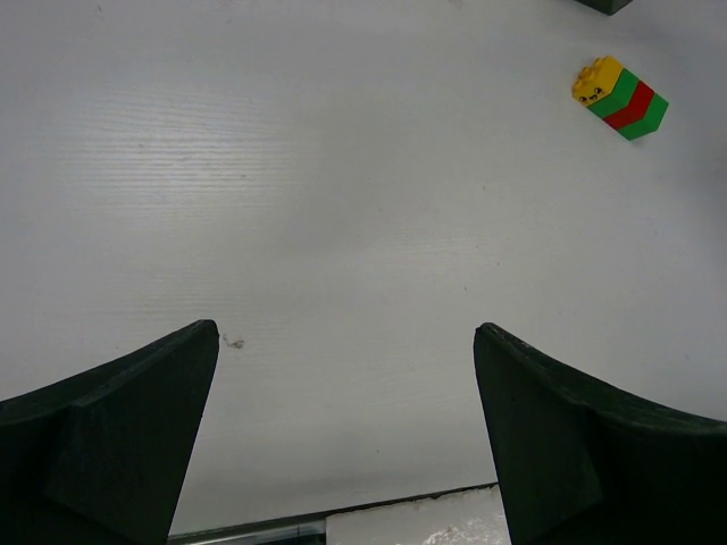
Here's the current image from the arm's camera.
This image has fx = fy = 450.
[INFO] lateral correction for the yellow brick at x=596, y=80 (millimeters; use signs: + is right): 217
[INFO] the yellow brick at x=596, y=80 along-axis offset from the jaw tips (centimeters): 30.8
